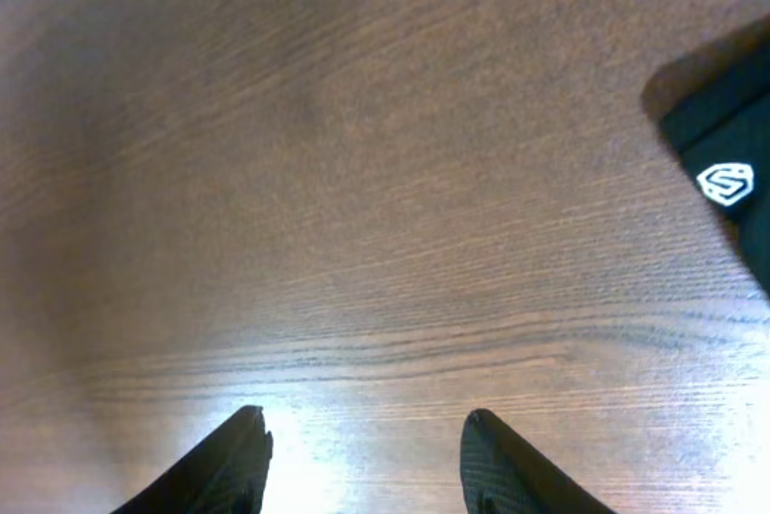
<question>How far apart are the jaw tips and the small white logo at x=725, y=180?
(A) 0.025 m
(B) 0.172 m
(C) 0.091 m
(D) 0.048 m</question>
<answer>B</answer>
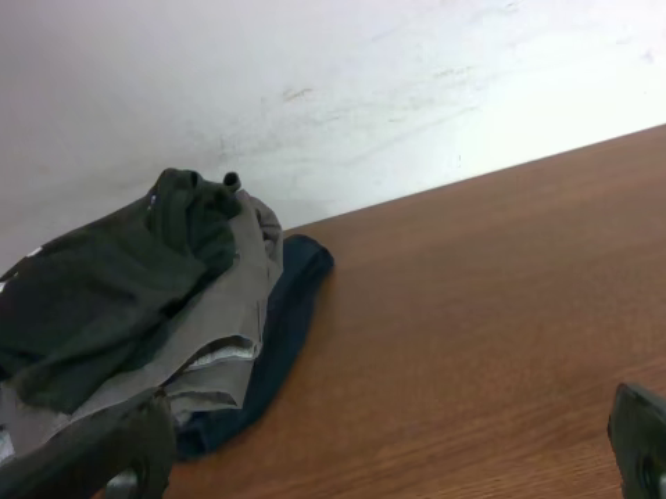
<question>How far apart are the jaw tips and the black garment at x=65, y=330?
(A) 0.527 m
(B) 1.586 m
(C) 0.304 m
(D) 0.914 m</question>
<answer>C</answer>
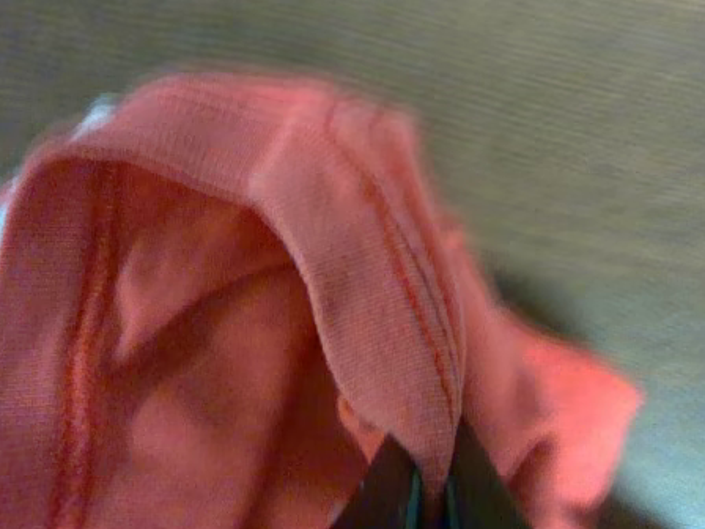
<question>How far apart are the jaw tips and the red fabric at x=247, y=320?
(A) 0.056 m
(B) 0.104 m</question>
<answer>A</answer>
